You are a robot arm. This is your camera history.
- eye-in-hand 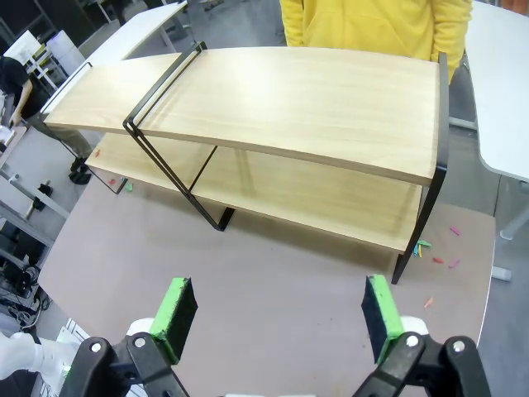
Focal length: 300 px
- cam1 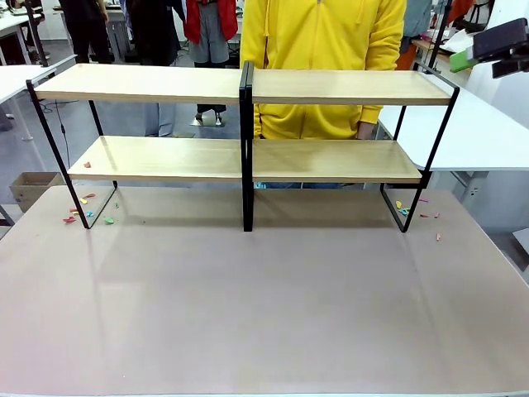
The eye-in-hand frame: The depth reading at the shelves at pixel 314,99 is 0.336 m.
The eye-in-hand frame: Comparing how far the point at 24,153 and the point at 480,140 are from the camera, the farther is the point at 24,153.
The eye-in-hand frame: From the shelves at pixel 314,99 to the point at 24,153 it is 4.266 m.
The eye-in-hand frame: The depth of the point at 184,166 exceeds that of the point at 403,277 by 0.161 m.
